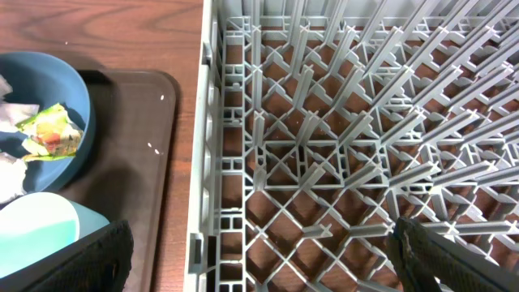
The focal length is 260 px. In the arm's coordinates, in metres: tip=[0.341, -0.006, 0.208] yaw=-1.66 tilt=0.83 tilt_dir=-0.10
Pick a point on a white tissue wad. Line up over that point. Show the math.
White tissue wad: at (13, 166)
Where the gripper would land: (255, 251)
Gap right in the picture ≈ -0.273 m
Gap up in the picture ≈ 0.085 m
Picture right, in the arm's axes = (cos(yaw), sin(yaw)) = (cos(-1.66), sin(-1.66)) = (-0.089, -0.996)
Picture up, in the arm's axes = (-sin(yaw), cos(yaw)) = (0.996, -0.089)
Move = gap right · picture right + gap up · picture up = -0.273 · (-0.089, -0.996) + 0.085 · (0.996, -0.089) = (0.109, 0.264) m
Goal = tip + move = (0.341, -0.006) + (0.109, 0.264) = (0.450, 0.258) m
Distance to move = √(0.109² + 0.264²) = 0.286 m
Lined up before moving (within 0.02 m)? 0.286 ≥ 0.02, so no
